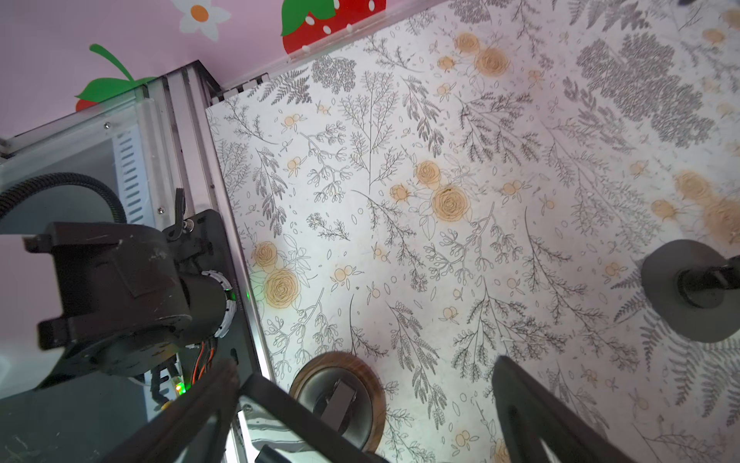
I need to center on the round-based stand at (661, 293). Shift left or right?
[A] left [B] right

[B] right

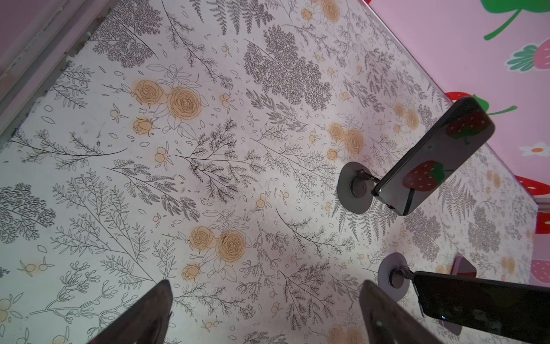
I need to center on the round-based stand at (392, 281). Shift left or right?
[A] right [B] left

[A] right

